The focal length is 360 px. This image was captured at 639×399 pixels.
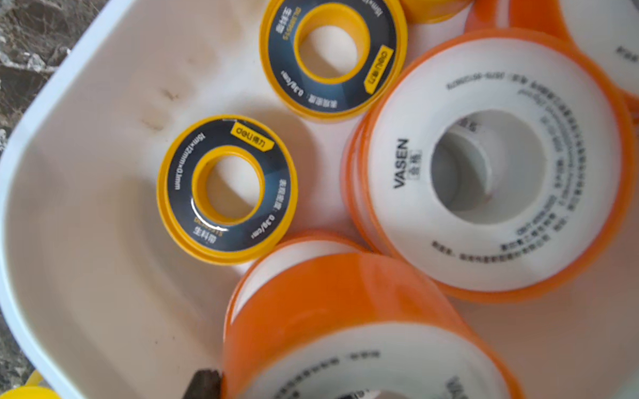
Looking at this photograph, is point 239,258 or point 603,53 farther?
point 239,258

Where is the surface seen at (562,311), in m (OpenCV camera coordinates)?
(0.073, 0.031, 0.124)

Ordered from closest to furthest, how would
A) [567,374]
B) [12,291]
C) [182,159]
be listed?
1. [12,291]
2. [567,374]
3. [182,159]

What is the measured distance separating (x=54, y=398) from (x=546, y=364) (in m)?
0.176

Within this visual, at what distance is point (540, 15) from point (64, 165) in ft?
0.493

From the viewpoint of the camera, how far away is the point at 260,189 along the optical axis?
13.8 cm

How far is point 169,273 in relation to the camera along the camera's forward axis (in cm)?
15.2

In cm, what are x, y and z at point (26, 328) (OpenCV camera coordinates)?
(-8.3, 3.4, 9.2)

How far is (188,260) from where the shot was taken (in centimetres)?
15.4

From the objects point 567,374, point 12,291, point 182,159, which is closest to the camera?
point 12,291

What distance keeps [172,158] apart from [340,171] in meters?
0.069

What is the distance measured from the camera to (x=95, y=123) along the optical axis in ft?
0.336

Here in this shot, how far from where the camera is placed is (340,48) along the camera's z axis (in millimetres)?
155

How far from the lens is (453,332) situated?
3.13 inches

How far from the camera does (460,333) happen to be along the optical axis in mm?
80

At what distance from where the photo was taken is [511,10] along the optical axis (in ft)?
0.423

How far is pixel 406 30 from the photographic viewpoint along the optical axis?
5.46 inches

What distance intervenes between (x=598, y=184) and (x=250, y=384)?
0.347 ft

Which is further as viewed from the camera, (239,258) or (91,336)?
(239,258)

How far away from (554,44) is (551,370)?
3.36 inches

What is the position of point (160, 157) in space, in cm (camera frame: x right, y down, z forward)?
(-7.1, -1.7, 14.9)

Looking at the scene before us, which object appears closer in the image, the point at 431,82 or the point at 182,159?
the point at 431,82
